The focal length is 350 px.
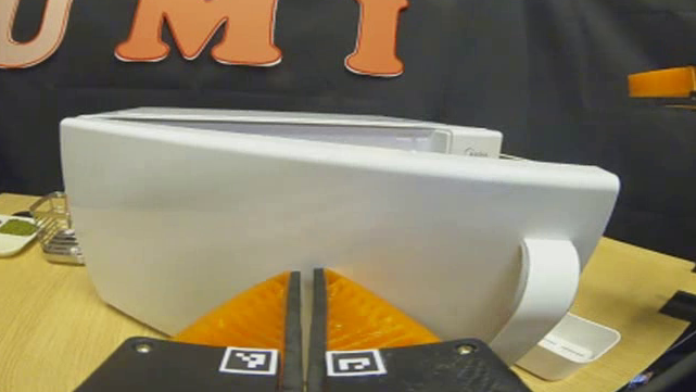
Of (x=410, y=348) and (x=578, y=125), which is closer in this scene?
(x=410, y=348)

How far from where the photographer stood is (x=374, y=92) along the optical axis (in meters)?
0.83

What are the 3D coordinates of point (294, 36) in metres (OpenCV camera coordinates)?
(-0.117, -0.416, 0.714)

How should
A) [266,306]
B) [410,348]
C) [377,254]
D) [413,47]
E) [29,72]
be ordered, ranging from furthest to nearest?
[413,47], [29,72], [377,254], [266,306], [410,348]

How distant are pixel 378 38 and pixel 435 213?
30.86 inches

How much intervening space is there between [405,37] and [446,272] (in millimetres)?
836

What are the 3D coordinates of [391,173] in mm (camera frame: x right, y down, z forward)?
(19, -11, 150)

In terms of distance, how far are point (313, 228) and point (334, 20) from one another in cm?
75.1

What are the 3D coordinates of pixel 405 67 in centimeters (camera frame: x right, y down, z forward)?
(15.9, -37.3, 84.4)

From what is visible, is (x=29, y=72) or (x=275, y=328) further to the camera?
(x=29, y=72)

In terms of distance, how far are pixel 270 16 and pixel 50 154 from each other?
67.2 centimetres

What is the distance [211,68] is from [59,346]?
0.69 m

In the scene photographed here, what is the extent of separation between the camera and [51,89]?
21.81 inches

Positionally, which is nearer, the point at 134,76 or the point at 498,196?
the point at 498,196

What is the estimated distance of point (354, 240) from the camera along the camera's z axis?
0.549 ft

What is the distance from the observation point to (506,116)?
1.03 metres

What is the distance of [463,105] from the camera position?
0.95 m

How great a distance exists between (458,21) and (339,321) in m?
1.03

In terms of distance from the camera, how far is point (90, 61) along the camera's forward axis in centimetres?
57.0

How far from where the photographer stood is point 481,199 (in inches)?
5.75

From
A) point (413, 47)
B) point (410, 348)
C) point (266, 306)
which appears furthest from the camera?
point (413, 47)

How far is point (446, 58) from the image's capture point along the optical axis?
0.89 meters

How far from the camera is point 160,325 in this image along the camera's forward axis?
273 mm
